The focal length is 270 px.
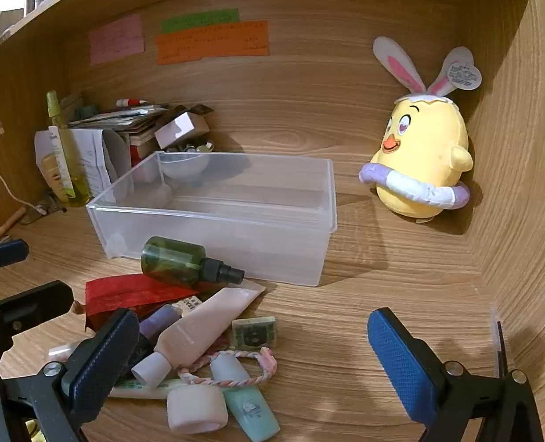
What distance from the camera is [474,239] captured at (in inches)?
11.62

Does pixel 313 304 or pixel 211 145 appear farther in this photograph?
pixel 211 145

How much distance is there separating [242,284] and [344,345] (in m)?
0.11

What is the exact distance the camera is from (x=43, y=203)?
16.02 inches

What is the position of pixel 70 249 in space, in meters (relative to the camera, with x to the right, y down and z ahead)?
(-0.282, 0.037, 0.303)

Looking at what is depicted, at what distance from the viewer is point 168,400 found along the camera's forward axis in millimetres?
133

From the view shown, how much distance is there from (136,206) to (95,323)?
0.18 meters

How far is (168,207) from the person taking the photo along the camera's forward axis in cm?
38.6

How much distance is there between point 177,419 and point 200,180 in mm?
327

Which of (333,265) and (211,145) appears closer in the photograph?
(333,265)

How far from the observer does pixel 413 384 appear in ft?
0.22

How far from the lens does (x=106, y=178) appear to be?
14.82 inches

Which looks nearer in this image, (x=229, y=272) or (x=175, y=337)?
(x=175, y=337)

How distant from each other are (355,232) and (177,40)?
1.445 feet

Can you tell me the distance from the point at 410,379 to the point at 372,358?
0.14 metres

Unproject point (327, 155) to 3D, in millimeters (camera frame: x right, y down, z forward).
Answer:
(98, -118, 468)

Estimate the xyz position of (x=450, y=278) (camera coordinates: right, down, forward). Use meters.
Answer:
(0.209, 0.063, 0.262)

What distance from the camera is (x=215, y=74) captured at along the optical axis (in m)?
0.42

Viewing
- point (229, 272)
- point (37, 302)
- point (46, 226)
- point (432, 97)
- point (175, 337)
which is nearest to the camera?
point (37, 302)

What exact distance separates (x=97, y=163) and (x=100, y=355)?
39.8 centimetres

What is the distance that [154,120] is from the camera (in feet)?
1.35

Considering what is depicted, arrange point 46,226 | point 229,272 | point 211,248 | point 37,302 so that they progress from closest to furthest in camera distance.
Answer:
1. point 37,302
2. point 229,272
3. point 211,248
4. point 46,226

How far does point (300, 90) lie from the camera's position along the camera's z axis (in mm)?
414
